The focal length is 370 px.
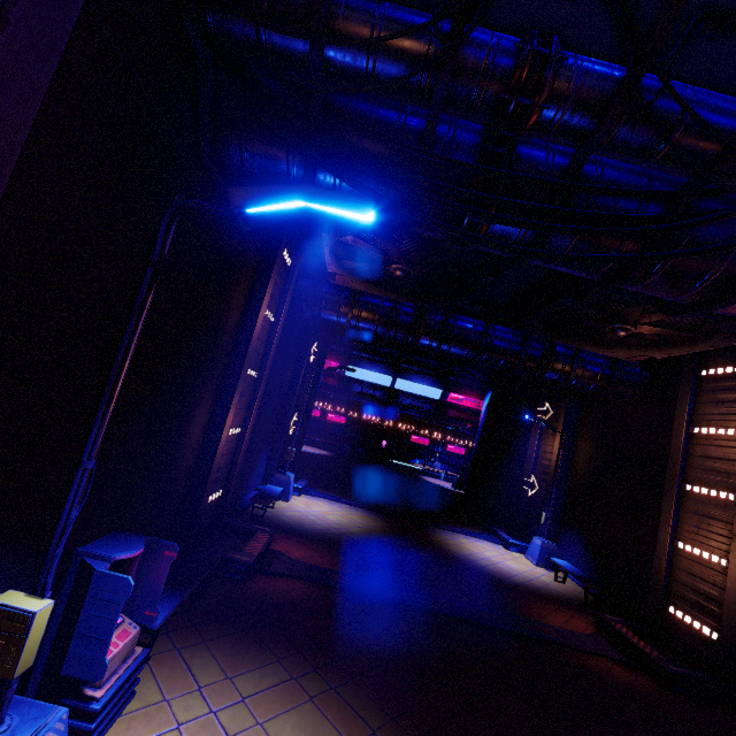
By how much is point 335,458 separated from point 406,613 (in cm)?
2475

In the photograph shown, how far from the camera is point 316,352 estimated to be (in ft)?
65.7

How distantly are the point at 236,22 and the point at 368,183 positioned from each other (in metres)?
2.32

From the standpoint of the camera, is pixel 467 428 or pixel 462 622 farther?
pixel 467 428

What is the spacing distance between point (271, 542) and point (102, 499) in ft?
21.0

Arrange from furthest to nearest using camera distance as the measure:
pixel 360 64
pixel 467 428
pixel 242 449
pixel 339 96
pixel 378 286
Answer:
pixel 467 428, pixel 378 286, pixel 242 449, pixel 339 96, pixel 360 64

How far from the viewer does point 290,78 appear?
3648mm

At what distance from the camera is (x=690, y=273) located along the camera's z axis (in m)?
5.48

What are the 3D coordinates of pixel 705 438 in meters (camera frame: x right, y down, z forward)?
(9.76, 2.04, 10.64)

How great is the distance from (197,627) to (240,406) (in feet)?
16.6

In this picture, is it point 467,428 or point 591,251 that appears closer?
point 591,251

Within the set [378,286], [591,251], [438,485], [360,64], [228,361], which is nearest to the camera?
[360,64]

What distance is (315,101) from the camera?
477 centimetres

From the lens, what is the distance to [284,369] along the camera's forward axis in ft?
50.3

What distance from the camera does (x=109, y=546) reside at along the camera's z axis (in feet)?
14.1

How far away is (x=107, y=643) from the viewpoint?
12.6 feet

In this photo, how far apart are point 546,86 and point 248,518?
1297 cm

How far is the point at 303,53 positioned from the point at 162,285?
3.56m

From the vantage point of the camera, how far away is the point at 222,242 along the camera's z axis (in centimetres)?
692

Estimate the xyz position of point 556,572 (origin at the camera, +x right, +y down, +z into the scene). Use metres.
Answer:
(7.19, 7.80, 14.06)

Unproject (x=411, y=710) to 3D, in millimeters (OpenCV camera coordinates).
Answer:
(670, 5317, 5719)

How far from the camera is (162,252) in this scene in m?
3.48

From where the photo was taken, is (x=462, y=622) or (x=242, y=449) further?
(x=242, y=449)
